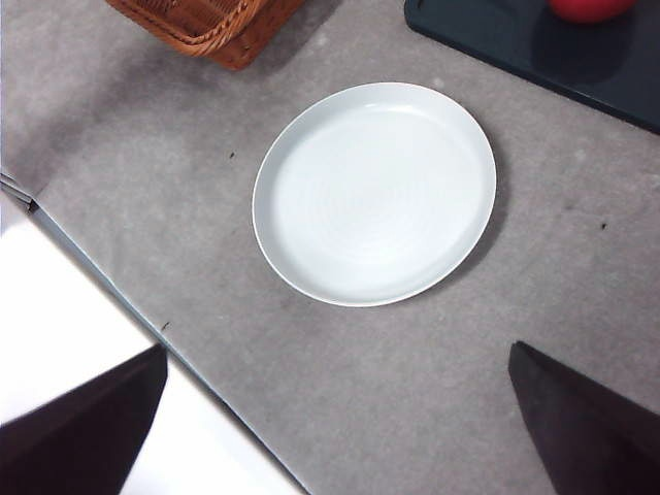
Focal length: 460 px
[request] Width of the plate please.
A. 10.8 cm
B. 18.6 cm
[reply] B
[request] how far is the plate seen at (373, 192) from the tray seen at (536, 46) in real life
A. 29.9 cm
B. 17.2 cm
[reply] B
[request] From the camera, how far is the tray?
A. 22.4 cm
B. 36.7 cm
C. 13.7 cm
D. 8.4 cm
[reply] B
